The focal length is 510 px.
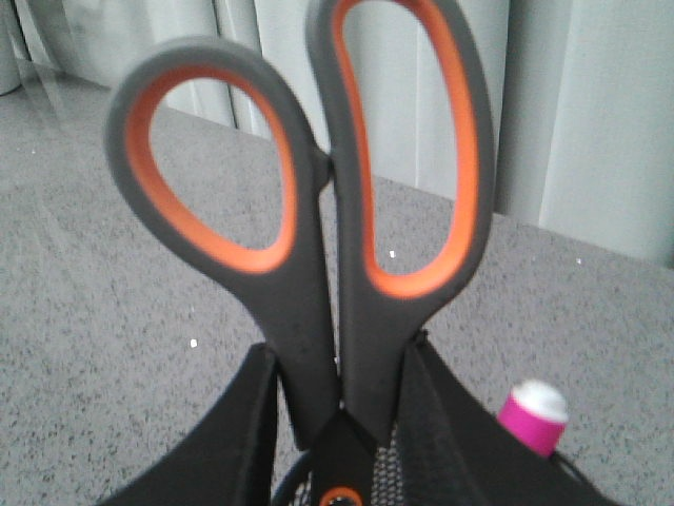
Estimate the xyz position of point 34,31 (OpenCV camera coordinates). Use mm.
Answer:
(-540, -371, 914)

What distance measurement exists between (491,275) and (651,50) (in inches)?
6.62

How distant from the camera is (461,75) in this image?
98mm

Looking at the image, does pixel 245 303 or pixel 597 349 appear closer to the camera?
pixel 245 303

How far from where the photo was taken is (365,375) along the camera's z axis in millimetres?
107

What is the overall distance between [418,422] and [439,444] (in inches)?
0.56

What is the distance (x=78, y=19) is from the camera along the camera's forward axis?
2.557ft

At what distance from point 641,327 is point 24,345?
15.05 inches

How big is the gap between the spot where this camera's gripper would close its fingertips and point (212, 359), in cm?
21.1

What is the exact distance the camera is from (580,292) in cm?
34.4

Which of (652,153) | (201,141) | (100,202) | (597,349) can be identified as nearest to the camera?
(597,349)

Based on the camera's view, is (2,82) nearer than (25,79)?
Yes

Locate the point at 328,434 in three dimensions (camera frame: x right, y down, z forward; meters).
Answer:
(-0.003, 0.041, 0.111)

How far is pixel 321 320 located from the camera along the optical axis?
10.5cm

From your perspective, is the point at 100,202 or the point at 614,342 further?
the point at 100,202

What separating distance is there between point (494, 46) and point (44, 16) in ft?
2.599

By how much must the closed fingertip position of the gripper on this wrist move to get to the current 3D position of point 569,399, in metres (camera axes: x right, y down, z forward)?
(0.119, 0.050, 0.156)

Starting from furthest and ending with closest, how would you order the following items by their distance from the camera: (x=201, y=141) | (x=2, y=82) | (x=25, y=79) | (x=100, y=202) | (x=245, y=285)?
(x=25, y=79), (x=2, y=82), (x=201, y=141), (x=100, y=202), (x=245, y=285)

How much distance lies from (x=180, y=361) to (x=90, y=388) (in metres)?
0.050

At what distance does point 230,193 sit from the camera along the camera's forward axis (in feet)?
1.627

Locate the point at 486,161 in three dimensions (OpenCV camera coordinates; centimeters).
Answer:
(2.8, -1.6, 10.0)

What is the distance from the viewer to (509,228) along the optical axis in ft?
1.363

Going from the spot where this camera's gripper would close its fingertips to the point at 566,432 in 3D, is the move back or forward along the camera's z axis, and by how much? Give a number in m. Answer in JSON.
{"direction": "forward", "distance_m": 0.139}

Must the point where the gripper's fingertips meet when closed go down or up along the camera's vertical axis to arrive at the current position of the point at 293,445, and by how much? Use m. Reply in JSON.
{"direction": "down", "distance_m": 0.064}

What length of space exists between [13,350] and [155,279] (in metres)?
0.097

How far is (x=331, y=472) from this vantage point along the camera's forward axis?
0.114 meters

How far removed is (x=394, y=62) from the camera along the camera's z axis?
449 mm
